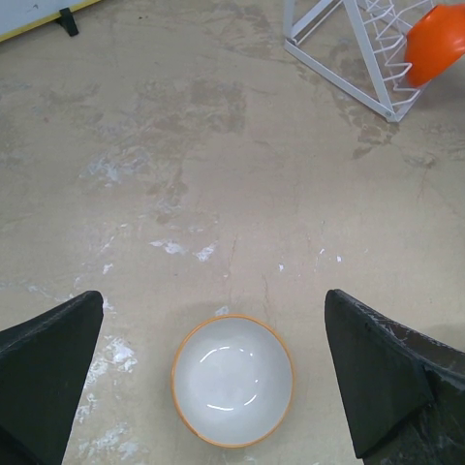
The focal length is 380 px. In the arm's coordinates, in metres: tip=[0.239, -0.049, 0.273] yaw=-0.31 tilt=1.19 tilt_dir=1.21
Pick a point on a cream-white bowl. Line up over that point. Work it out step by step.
Cream-white bowl: pixel (232, 377)
Going straight down, the gripper lands at: (194, 344)
Error right in the picture: about 0.038 m
Error up in the picture: about -0.030 m
Picture right, in the arm's axes = (cos(yaw), sin(yaw)) = (cos(-0.31), sin(-0.31)) = (0.952, -0.305)
Picture up, in the arm's axes = (-sin(yaw), cos(yaw)) = (0.305, 0.952)
Move = error right * picture right + error up * picture up = 0.038 * (0.952, -0.305) + (-0.030) * (0.305, 0.952) = (0.027, -0.040) m
Goal = tip + move = (0.239, -0.049) + (0.027, -0.040) = (0.266, -0.089) m
Distance to move = sqrt(0.027^2 + (-0.040)^2) = 0.048 m
Already lined up (within 0.02 m)? 0.048 >= 0.02, so no
